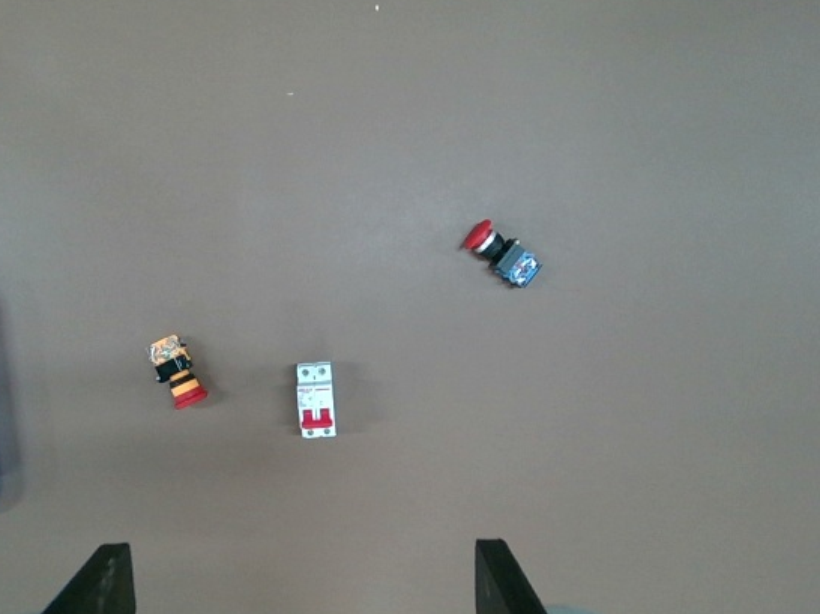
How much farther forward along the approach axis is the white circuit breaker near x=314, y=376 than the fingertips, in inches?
Around 17.4 inches to go.

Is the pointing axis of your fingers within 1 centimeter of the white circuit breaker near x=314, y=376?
No.

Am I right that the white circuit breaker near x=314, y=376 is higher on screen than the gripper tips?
Yes.

